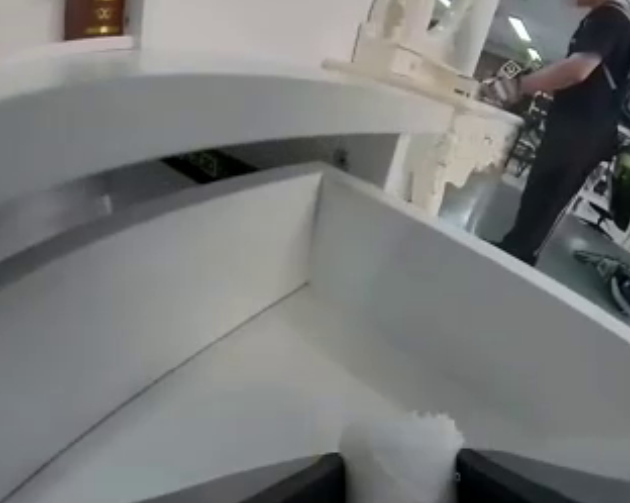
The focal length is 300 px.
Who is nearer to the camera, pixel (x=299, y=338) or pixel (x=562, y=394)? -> pixel (x=562, y=394)
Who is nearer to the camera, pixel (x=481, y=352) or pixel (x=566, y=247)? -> pixel (x=481, y=352)
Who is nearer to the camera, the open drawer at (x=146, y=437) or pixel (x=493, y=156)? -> the open drawer at (x=146, y=437)
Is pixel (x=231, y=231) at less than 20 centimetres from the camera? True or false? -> true
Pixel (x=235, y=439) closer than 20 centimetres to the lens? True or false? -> true
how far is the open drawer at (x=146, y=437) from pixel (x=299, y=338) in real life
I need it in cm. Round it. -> about 9 centimetres
